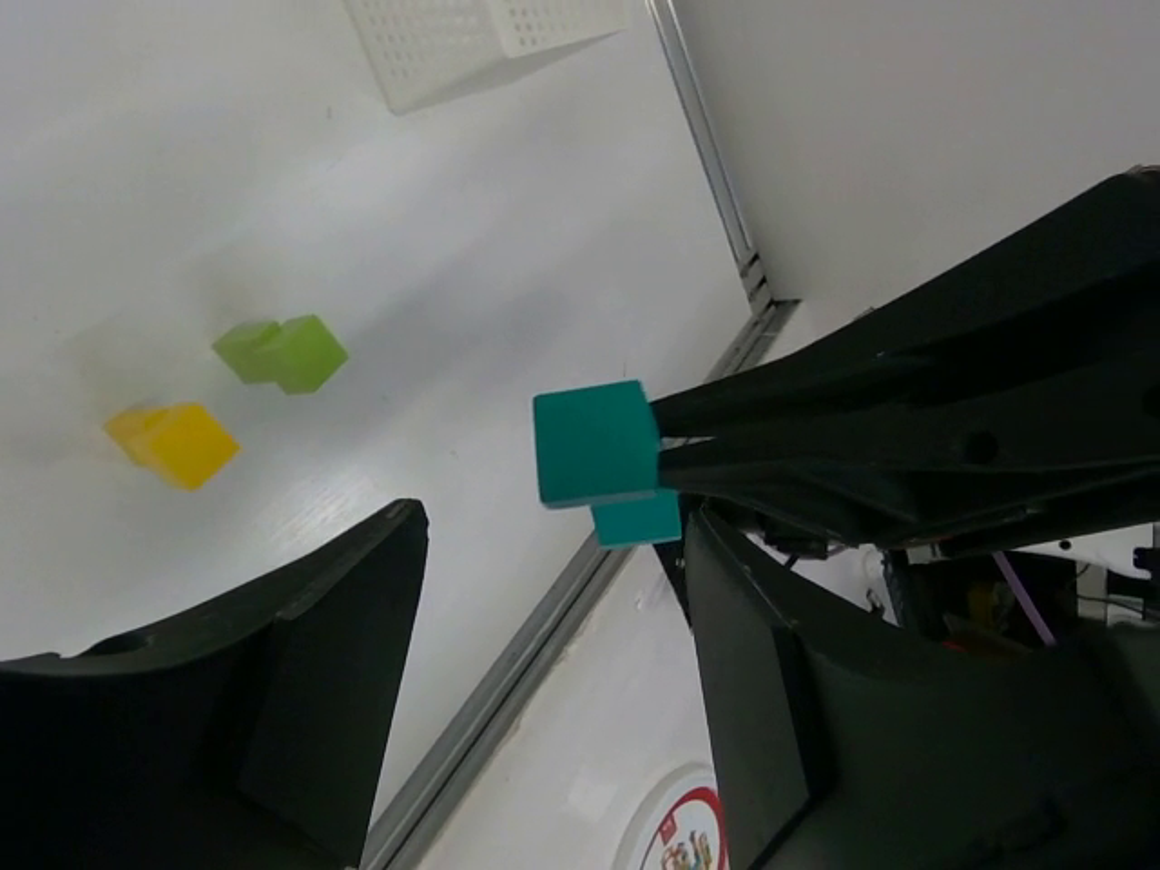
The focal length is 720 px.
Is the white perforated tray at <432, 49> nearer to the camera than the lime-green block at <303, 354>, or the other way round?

The lime-green block is in front.

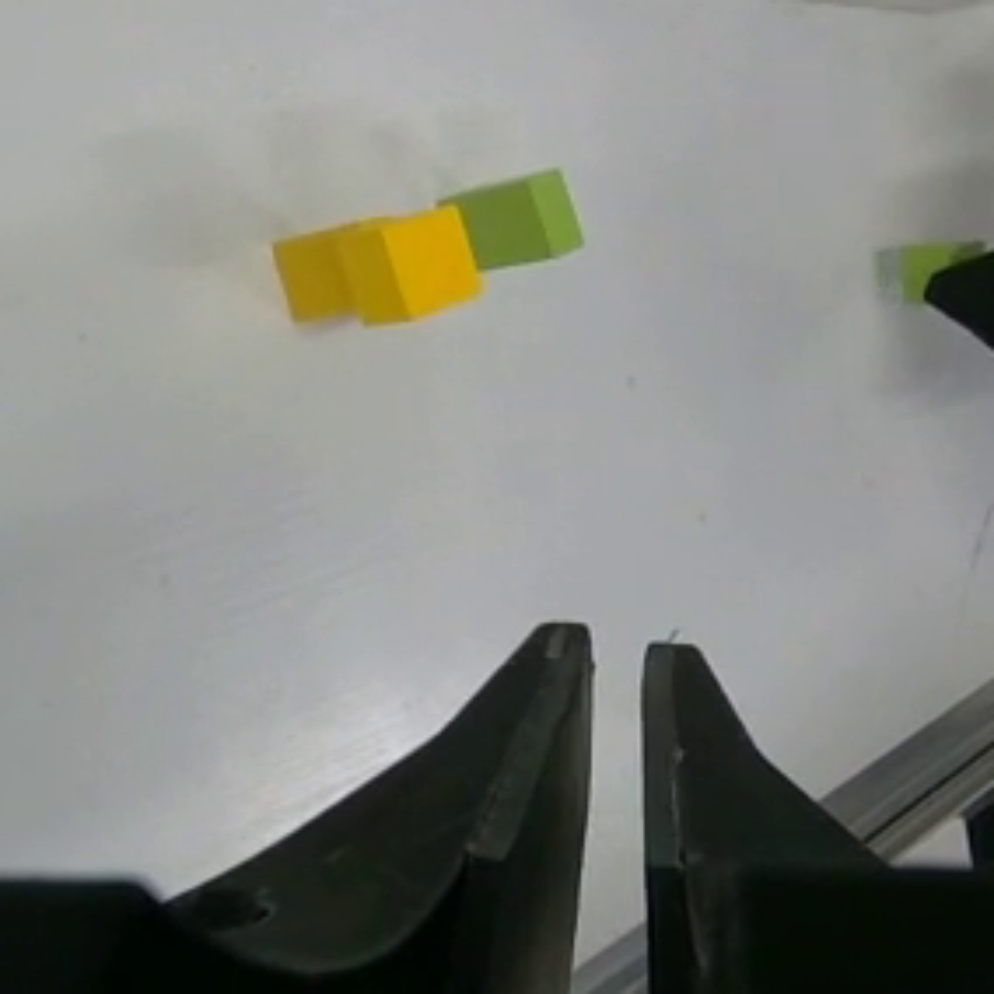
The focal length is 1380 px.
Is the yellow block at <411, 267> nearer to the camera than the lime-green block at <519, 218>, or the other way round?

The yellow block is in front.

